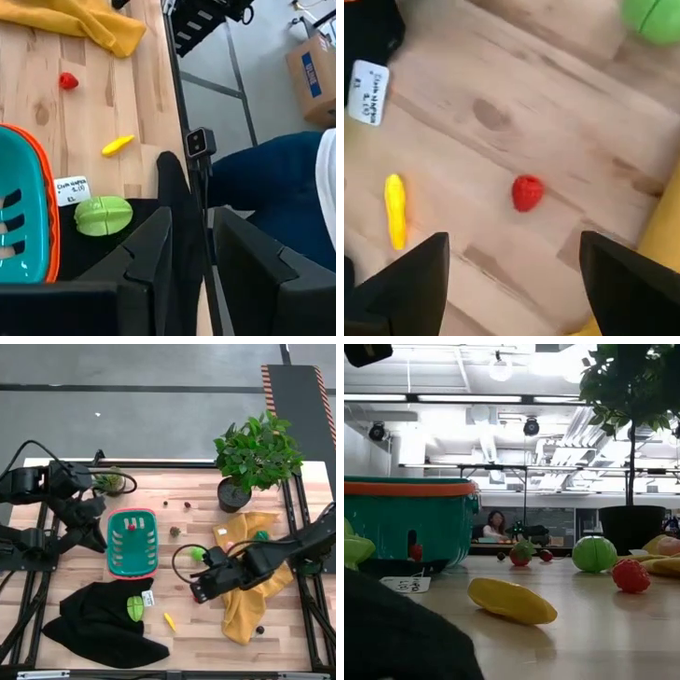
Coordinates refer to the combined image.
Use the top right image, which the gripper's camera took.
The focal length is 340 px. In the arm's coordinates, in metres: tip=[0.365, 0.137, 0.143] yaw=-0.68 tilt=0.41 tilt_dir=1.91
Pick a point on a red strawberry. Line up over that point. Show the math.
Red strawberry: pixel (527, 192)
Spot straight below the gripper: (574, 184)
Offset right in the picture ≈ -0.031 m
Offset up in the picture ≈ -0.006 m
Picture right, in the arm's axes = (cos(yaw), sin(yaw)) = (cos(-0.68), sin(-0.68)) = (0.778, -0.629)
Picture up, in the arm's axes = (-sin(yaw), cos(yaw)) = (0.629, 0.778)
Move = offset right · picture right + offset up · picture up = -0.031 · (0.778, -0.629) + (-0.006) · (0.629, 0.778) = (-0.028, 0.015) m
Goal = tip + move = (0.365, 0.137) + (-0.028, 0.015) = (0.337, 0.152) m
Length of the move = √((-0.028)² + 0.015²) = 0.032 m
Lined up before moving (within 0.02 m)? 0.032 ≥ 0.02, so no
